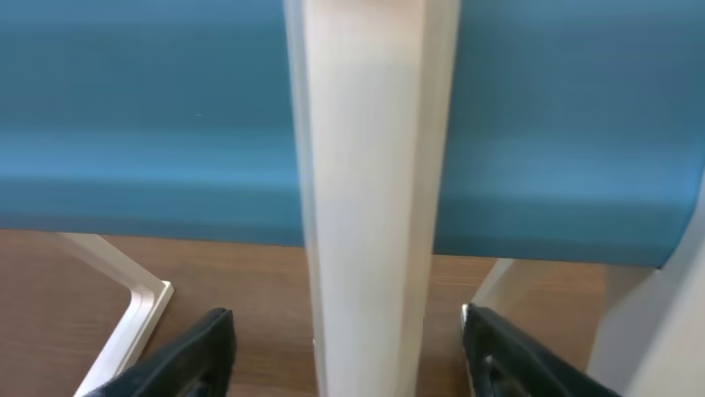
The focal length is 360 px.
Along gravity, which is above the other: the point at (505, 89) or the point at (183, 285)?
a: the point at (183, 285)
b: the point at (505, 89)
b: the point at (505, 89)
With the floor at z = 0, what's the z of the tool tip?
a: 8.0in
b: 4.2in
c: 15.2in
a: 8.0in
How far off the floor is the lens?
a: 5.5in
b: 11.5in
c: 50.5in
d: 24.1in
b: 11.5in
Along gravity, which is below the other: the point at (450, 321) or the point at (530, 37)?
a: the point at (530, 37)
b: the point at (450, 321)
b: the point at (450, 321)
